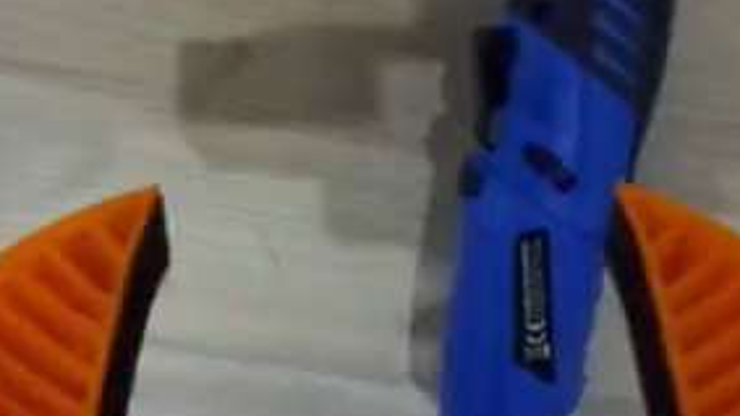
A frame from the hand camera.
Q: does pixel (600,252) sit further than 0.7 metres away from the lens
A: No.
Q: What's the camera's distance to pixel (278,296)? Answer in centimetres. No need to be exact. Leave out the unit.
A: 33
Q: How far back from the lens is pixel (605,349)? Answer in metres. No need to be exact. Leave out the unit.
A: 0.34
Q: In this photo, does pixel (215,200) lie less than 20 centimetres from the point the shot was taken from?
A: No.
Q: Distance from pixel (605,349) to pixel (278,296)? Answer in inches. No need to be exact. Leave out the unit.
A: 5
